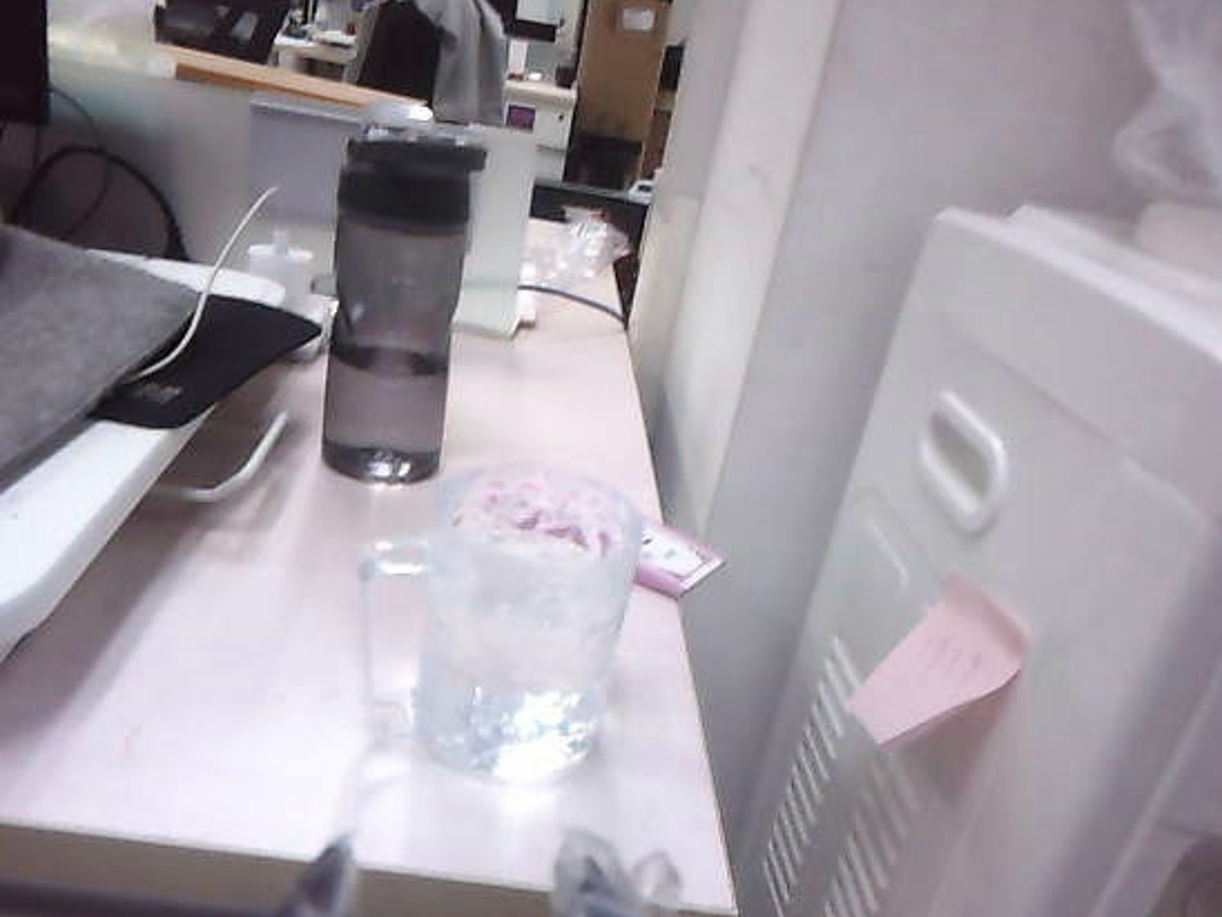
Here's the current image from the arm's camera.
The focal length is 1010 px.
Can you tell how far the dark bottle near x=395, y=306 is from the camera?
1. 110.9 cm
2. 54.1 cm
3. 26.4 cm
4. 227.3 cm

2. 54.1 cm

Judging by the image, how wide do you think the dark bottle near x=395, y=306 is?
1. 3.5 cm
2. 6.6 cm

2. 6.6 cm

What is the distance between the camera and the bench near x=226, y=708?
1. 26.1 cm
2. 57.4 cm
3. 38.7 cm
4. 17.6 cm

3. 38.7 cm

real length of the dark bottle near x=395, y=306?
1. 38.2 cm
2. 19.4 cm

2. 19.4 cm

